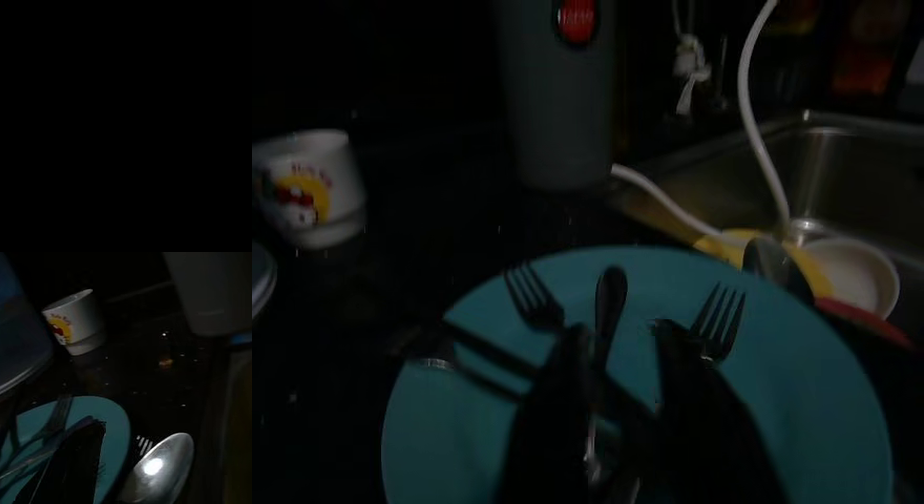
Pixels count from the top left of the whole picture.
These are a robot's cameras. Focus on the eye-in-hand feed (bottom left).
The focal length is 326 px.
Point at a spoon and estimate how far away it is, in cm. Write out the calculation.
Location: (154, 476)
Edge pixels: (132, 470), (178, 496)
Size in the image = sqrt((178 - 132)^2 + (496 - 470)^2) = 53 px
Physical size: about 3.2 cm
Distance from the camera = focal length * physical size / size in the image = 326 * 3.2 / 53 = 19.7 cm
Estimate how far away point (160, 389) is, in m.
0.326
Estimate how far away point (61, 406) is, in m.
0.331
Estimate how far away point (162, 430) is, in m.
0.260
